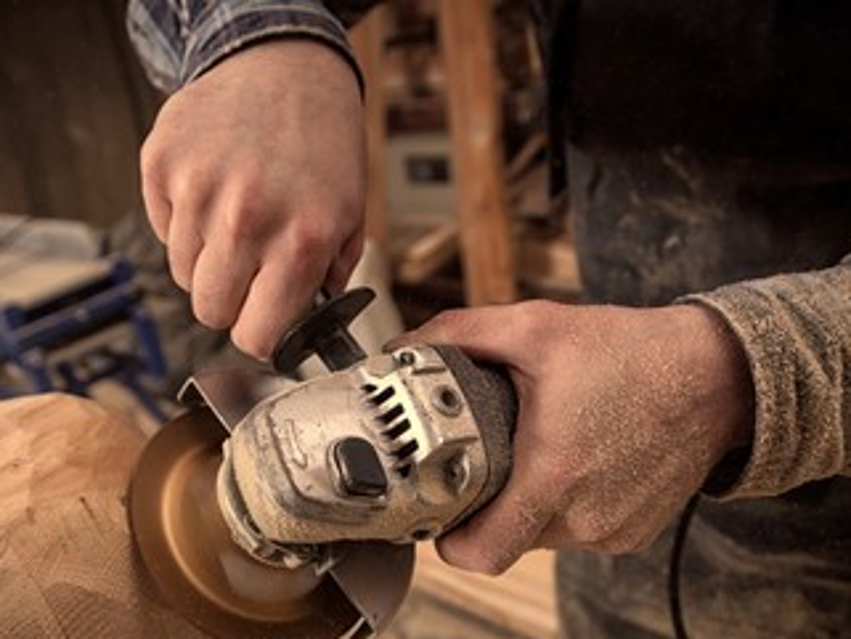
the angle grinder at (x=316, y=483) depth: 41.9cm.
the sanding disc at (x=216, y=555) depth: 52.2cm.
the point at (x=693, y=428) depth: 44.0cm.
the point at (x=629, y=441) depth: 43.7cm.
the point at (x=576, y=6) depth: 65.3cm.
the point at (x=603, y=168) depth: 70.1cm.
